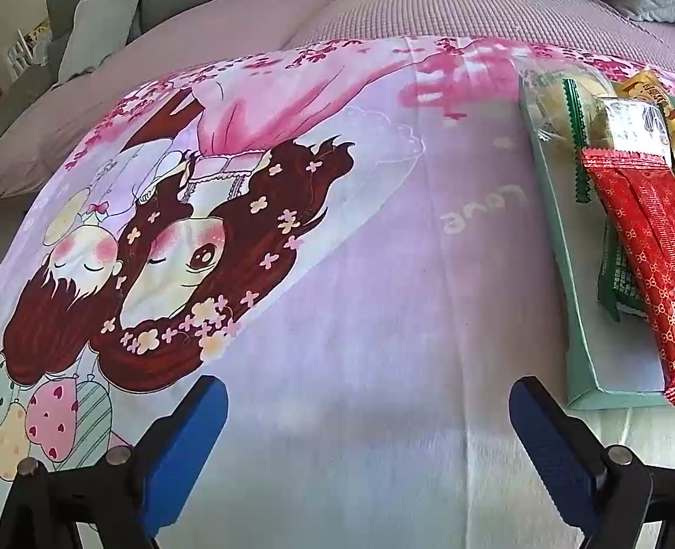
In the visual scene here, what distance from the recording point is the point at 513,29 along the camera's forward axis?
31.9 centimetres

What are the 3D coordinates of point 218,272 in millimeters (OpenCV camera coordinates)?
(-70, -2, 206)

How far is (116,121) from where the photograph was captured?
37.3 cm

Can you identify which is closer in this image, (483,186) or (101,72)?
(483,186)

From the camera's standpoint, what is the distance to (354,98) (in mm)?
275

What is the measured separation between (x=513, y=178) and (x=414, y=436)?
0.15 metres

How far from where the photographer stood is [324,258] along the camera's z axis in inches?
7.56

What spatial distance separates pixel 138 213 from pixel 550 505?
0.32 metres

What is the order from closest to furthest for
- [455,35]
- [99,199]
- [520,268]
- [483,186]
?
[520,268] < [483,186] < [99,199] < [455,35]

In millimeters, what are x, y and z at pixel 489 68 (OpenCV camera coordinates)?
(130, -184, 262)

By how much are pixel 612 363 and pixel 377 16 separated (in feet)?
1.55

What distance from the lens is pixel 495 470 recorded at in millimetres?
116

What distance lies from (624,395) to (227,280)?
7.92 inches

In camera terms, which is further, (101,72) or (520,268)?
(101,72)

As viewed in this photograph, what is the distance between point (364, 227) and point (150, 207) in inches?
6.92

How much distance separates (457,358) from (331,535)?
92 millimetres

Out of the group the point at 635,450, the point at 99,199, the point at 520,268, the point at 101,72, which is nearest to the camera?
the point at 635,450

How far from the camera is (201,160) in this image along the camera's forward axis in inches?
10.54

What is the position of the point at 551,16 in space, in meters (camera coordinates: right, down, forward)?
(0.262, -0.332, 0.311)

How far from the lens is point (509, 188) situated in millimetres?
189

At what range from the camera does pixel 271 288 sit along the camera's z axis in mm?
190

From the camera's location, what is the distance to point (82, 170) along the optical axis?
32.1 cm

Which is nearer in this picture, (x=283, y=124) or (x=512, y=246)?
(x=512, y=246)
